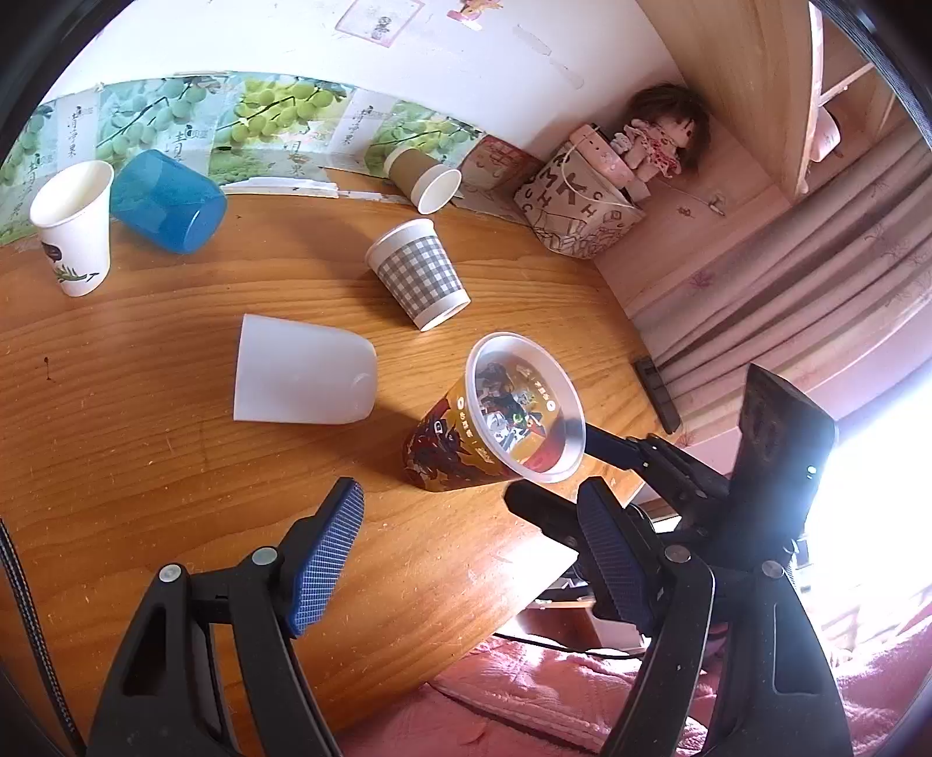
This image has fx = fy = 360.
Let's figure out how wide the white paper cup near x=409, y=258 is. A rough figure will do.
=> Looks like 6 centimetres.
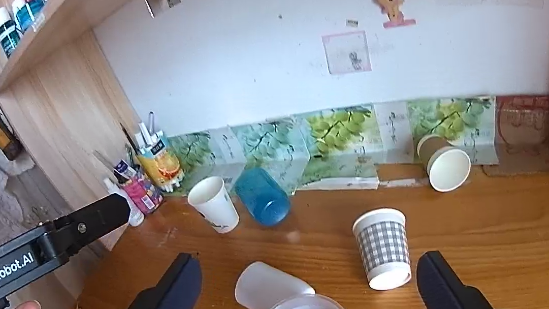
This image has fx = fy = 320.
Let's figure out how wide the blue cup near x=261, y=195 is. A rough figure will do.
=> Looks like 7 centimetres.
